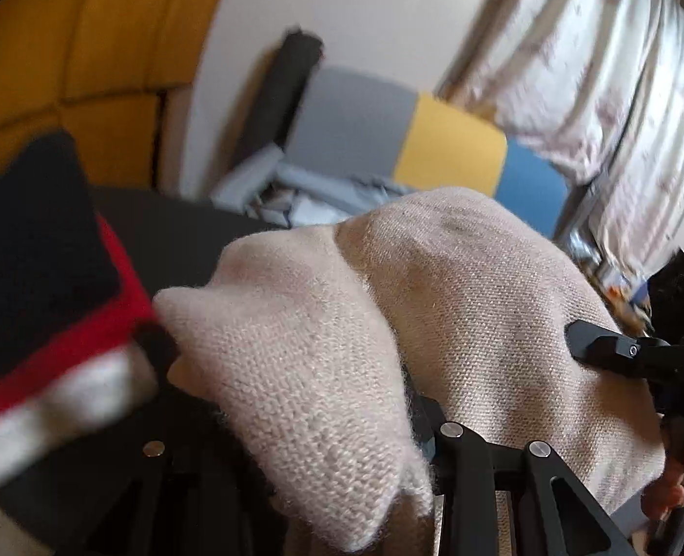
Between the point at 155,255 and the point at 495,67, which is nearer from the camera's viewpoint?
the point at 155,255

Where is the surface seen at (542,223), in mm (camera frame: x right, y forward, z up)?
(838, 1039, 240)

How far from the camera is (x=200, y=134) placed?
3.765 ft

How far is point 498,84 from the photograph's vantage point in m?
0.90

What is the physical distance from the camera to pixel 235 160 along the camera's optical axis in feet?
3.30

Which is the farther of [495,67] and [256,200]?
[495,67]

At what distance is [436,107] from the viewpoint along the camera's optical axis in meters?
0.91

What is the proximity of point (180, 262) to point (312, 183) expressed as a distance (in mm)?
568

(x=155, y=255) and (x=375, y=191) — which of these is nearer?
(x=155, y=255)

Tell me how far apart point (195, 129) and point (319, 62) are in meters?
0.62

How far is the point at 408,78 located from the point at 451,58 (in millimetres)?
215

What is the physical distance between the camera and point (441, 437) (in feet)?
0.25

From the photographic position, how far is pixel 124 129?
0.66 m

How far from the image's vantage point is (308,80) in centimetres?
89.3

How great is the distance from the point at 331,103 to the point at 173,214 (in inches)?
26.94

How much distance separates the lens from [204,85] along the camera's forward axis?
3.349 ft

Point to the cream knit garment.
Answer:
(326, 341)

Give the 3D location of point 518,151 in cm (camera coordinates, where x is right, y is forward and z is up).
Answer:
(69.4, 96.2, 50.7)
